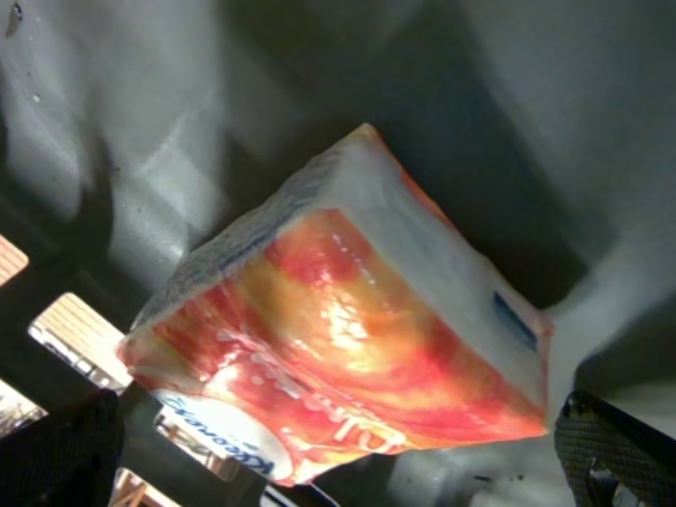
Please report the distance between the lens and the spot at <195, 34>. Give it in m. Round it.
0.08 m.
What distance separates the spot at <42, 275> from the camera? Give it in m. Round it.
0.10 m.
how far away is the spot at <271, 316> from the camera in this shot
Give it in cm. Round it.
7 cm.
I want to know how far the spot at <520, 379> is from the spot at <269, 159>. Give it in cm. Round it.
6 cm.
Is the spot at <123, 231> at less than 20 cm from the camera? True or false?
True.
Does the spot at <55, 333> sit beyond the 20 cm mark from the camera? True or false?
False.
